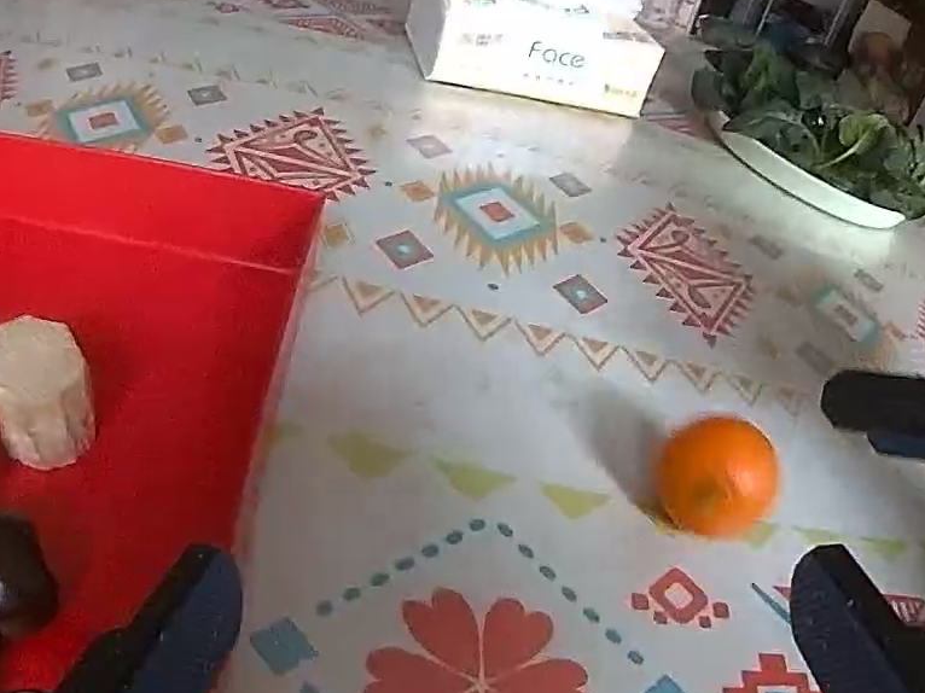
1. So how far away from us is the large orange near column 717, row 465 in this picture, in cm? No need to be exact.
20
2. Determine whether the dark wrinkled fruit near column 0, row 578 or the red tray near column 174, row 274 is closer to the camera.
dark wrinkled fruit
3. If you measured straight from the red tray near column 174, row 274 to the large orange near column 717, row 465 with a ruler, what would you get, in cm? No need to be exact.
18
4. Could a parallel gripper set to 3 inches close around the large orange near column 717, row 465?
yep
